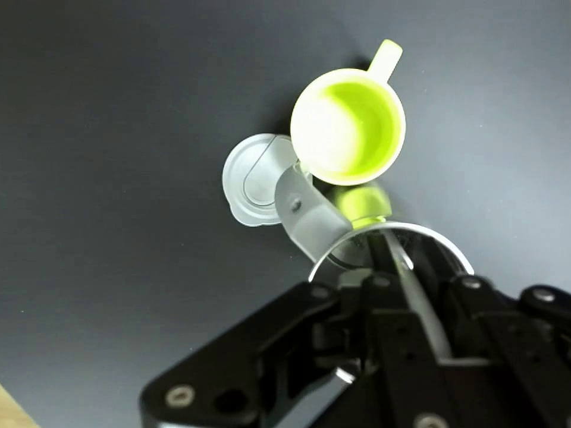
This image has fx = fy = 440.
Question: From the camera's point of view, which is nearer: the surface at 90,329 or the surface at 353,114?
(A) the surface at 90,329 (B) the surface at 353,114
Answer: (B)

Question: camera to the surface at 530,301 distance pls
(A) 11.4 cm (B) 18.0 cm
Answer: (A)

Question: Report the point-to-point distance between the grey lid near 259,179 and the surface at 90,329.
(A) 24.2 cm (B) 51.1 cm
Answer: (A)

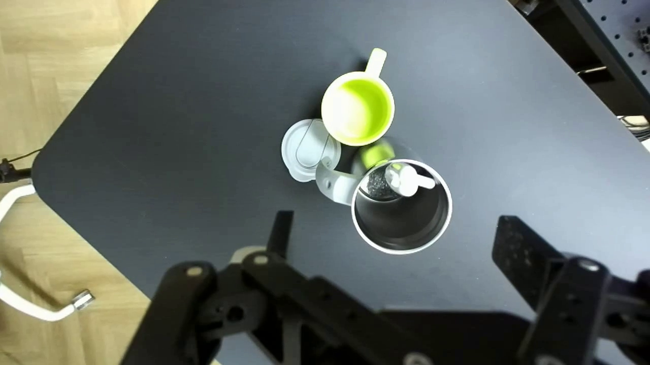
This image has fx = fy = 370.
Question: camera to the pale round lid near 309,149 distance pls
(A) 95.1 cm (B) 169.1 cm (C) 53.5 cm
Answer: (C)

Question: Report the point-to-point distance between the pale round lid near 309,149 and the yellow-green mug near 357,108.
(A) 8.9 cm (B) 6.4 cm
Answer: (A)

